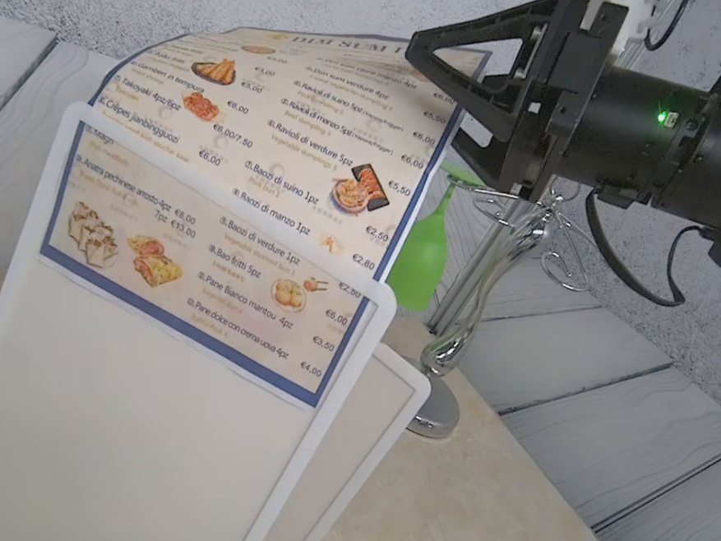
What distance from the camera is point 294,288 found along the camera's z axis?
319 millimetres

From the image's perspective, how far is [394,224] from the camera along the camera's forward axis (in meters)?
0.320

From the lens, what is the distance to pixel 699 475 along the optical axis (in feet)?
2.605

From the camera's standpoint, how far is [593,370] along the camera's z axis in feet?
2.977

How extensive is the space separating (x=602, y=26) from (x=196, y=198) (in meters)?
0.209

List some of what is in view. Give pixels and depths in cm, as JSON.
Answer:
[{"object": "rack", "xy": [132, 483], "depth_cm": 32.5}]

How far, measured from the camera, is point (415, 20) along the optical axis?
2.507ft

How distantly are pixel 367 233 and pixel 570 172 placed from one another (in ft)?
0.347

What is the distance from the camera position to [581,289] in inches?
36.93

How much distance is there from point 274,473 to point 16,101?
0.462m

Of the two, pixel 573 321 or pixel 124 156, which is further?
pixel 573 321

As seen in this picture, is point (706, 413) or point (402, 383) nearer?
point (402, 383)

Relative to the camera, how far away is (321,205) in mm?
318

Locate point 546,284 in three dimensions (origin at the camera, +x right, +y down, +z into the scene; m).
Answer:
(0.291, 0.031, 0.982)

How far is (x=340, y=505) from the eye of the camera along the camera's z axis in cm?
44.4

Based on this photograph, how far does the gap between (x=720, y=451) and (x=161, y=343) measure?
2.499ft

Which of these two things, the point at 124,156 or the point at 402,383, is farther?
the point at 402,383

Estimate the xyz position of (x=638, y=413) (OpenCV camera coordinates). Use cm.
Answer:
(38.6, 20.0, 85.6)
